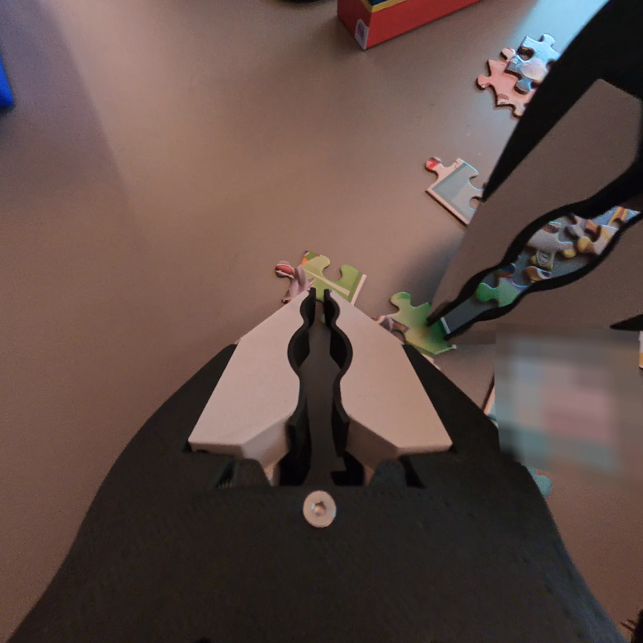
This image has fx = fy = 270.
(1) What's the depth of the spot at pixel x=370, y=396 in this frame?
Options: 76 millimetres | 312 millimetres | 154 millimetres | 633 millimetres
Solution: 76 millimetres
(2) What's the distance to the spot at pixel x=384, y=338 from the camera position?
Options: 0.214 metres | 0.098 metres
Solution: 0.098 metres
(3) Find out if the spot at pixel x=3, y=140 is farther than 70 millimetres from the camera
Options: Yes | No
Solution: Yes
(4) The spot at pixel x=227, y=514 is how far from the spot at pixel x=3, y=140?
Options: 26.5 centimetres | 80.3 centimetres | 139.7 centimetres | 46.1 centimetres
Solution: 26.5 centimetres
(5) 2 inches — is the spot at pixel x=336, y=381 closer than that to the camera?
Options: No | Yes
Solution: No
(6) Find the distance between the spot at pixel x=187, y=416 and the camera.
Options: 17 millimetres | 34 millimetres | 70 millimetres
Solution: 70 millimetres
